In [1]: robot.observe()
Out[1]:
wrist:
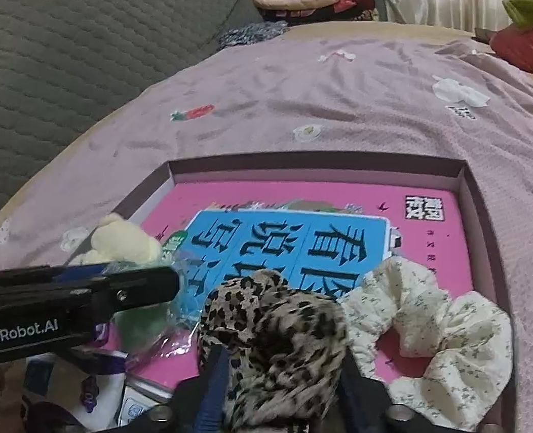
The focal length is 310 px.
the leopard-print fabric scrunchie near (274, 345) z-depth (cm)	11.1
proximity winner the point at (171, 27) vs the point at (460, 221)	point at (460, 221)
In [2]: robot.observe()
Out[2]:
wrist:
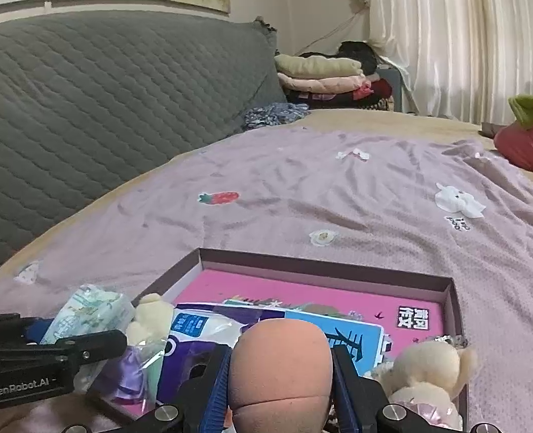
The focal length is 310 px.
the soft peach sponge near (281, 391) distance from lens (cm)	8.2
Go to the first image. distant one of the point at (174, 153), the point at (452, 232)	point at (174, 153)
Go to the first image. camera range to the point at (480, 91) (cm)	39.3
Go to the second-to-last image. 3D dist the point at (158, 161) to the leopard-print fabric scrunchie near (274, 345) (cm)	34.6
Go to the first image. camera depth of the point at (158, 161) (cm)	39.8
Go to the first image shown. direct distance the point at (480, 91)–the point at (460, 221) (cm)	34.6
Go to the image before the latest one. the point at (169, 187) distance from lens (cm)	33.9
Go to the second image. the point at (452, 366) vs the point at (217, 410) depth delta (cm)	5.9
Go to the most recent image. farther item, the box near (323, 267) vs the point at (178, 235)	point at (178, 235)
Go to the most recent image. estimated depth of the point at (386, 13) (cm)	208.6
